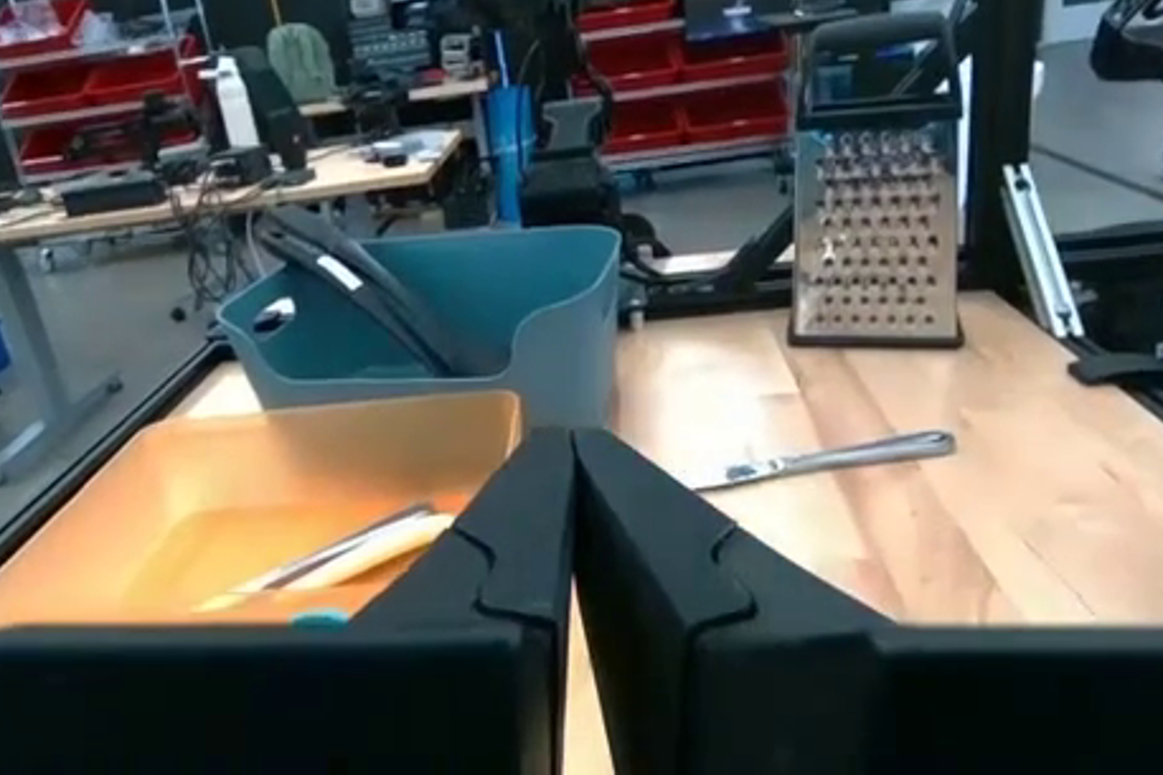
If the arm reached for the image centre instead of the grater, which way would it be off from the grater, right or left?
left
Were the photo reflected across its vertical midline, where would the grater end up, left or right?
left
